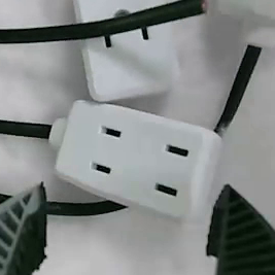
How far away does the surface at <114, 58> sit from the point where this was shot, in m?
0.133m
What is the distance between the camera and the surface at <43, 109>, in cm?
15.2cm
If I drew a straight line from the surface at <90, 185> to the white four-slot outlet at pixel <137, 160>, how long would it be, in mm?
16mm
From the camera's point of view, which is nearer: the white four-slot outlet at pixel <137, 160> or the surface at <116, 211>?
the white four-slot outlet at pixel <137, 160>
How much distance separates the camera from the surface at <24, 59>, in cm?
14.8cm
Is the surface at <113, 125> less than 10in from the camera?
yes
